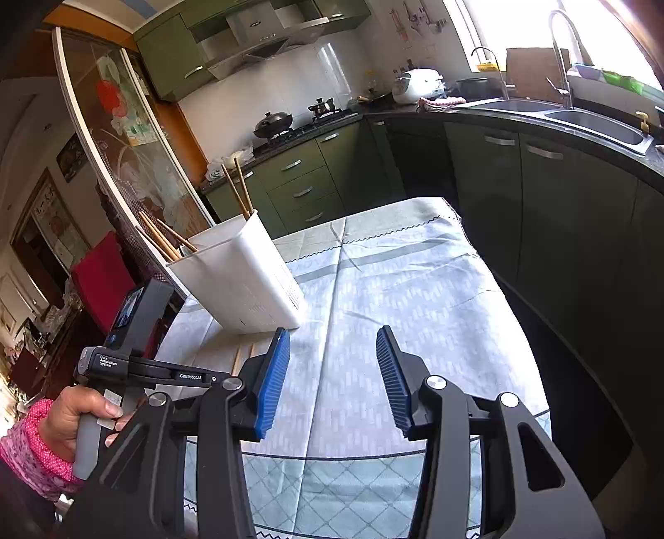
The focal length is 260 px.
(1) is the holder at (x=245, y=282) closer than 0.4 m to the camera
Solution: yes
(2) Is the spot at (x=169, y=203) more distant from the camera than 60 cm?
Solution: yes
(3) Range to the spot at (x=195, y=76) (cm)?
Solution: 124.7 cm
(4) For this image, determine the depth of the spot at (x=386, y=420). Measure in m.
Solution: 0.208 m
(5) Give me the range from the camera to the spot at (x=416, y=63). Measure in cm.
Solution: 130.3 cm
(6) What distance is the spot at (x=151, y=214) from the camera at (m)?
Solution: 0.956 m
